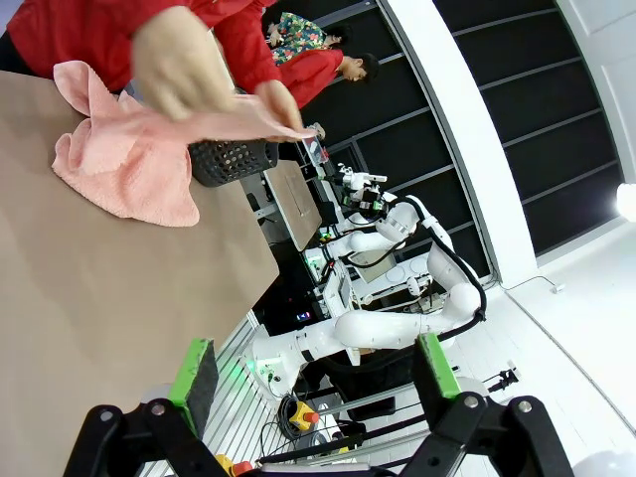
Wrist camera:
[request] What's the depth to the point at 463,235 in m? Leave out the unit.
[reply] 4.65
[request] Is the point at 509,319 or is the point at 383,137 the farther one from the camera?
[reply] point at 383,137
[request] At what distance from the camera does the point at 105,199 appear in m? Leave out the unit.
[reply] 0.54
